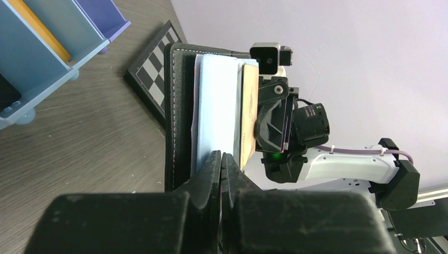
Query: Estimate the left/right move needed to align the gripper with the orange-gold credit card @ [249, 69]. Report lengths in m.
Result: It comes to 0.024m to the right.
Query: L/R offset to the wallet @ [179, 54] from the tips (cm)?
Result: Looks like 2.0cm to the left.
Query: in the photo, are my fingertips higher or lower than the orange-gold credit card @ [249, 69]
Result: In the photo, the fingertips appear lower than the orange-gold credit card @ [249, 69].
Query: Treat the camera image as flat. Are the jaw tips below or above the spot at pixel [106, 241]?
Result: The jaw tips appear above the spot at pixel [106, 241] in the camera image.
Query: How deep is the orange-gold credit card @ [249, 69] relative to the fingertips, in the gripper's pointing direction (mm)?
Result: 75mm along the approach axis.
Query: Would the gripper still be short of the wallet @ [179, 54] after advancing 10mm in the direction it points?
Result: Yes.
